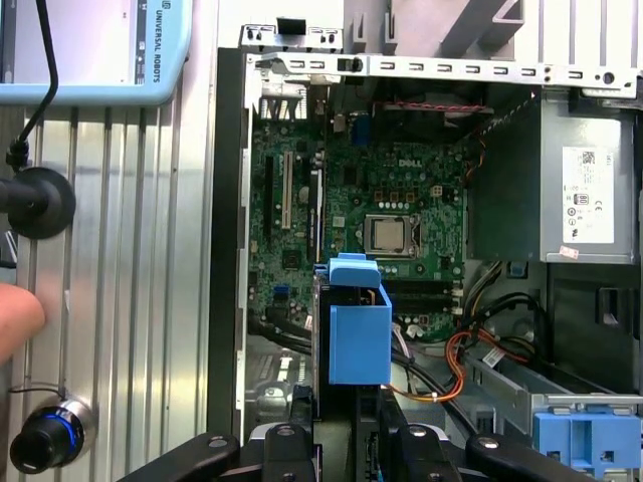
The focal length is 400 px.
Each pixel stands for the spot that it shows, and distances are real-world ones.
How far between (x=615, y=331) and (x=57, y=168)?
1.975 ft

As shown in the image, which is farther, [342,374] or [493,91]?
[493,91]

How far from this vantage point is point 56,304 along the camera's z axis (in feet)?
1.49

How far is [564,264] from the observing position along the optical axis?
17.32 inches

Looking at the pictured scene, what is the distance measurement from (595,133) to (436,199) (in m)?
0.17

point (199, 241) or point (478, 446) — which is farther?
point (199, 241)

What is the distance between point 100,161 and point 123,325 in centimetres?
19.4

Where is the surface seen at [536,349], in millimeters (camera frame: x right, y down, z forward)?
(246, 120, 454)

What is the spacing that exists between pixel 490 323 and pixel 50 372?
51.2cm

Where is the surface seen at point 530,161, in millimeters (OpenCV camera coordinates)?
(176, -72, 333)

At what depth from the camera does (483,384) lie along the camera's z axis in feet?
1.28

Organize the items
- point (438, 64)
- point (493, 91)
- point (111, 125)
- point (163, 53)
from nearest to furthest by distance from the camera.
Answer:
1. point (438, 64)
2. point (493, 91)
3. point (163, 53)
4. point (111, 125)

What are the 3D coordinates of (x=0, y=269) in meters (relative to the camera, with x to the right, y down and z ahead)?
(-0.371, 0.027, 0.453)

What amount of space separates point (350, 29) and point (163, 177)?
280 millimetres

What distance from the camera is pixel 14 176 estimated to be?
1.466 feet

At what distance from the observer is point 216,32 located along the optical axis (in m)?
0.47

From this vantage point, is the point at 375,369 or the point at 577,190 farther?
the point at 577,190

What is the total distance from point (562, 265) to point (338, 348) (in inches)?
16.45

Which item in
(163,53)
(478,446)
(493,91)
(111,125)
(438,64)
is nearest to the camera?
(478,446)

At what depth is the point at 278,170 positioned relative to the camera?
1.472 ft

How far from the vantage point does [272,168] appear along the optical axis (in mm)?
447

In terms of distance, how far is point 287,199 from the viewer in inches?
17.51

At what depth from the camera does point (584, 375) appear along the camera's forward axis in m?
0.39
